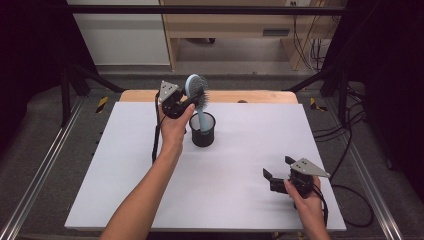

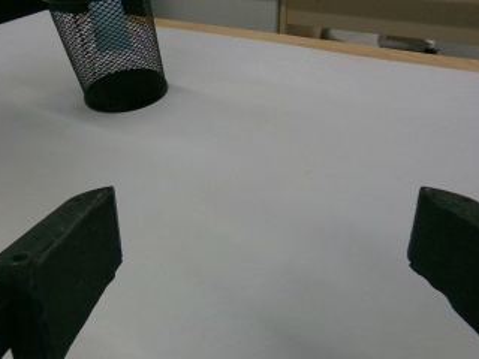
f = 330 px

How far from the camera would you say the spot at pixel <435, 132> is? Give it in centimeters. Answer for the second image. 25.7
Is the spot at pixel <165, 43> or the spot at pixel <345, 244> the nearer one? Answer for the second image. spot at pixel <345, 244>
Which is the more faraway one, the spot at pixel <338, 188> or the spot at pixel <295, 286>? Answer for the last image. spot at pixel <338, 188>
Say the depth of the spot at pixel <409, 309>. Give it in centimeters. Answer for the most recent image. 15.2
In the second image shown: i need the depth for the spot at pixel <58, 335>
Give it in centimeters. 6.4
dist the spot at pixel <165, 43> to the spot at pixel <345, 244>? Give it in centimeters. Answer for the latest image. 36.6
